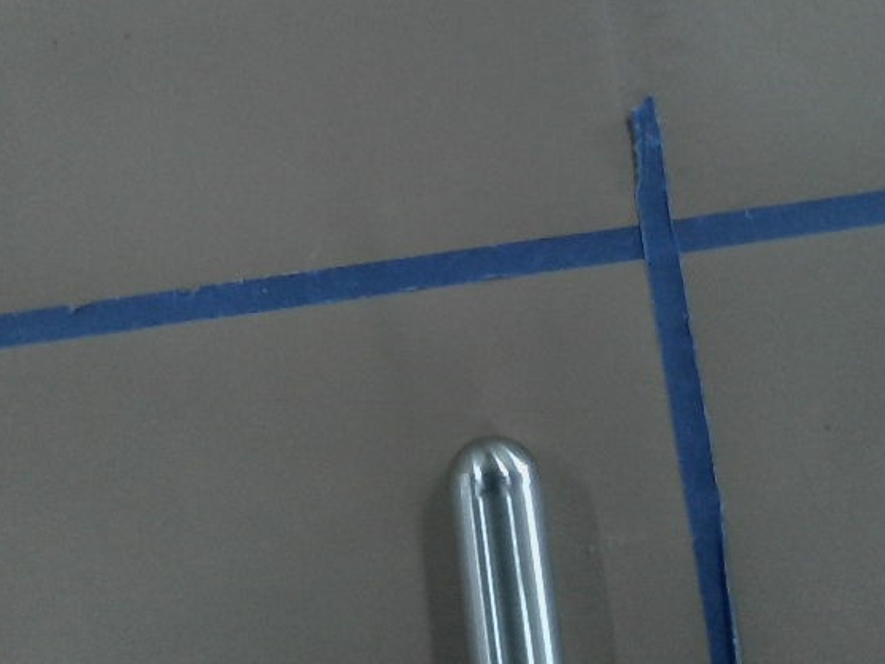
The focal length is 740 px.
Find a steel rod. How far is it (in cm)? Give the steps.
Position in the image: (504, 553)
Edge pixels: (460, 558), (547, 548)
Span in the image = sqrt((547 - 460)^2 + (558 - 548)^2) = 88 px
Physical span: about 2.4 cm
Depth = focal length * physical span / span in the image = 740 * 2.4 / 88 = 20.2 cm
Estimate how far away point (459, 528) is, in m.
0.203
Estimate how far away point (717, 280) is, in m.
0.209
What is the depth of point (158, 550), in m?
0.204
